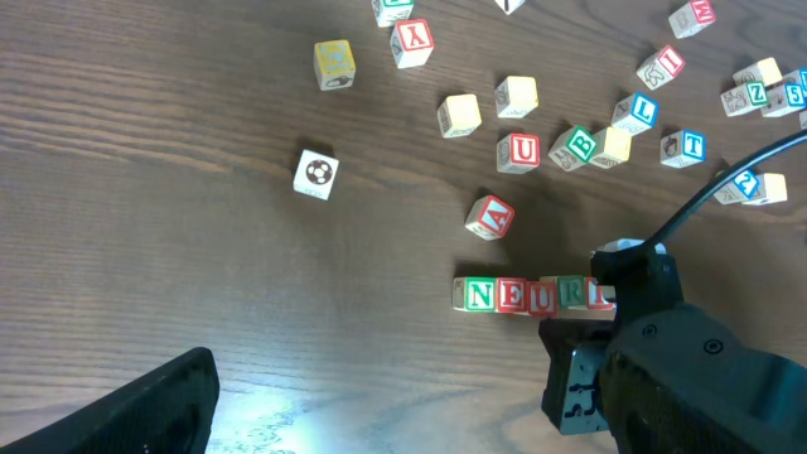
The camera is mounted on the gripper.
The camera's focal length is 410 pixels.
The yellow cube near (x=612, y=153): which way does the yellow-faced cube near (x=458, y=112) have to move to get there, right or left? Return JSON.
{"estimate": "right"}

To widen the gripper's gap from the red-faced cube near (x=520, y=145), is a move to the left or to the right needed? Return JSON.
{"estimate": "left"}

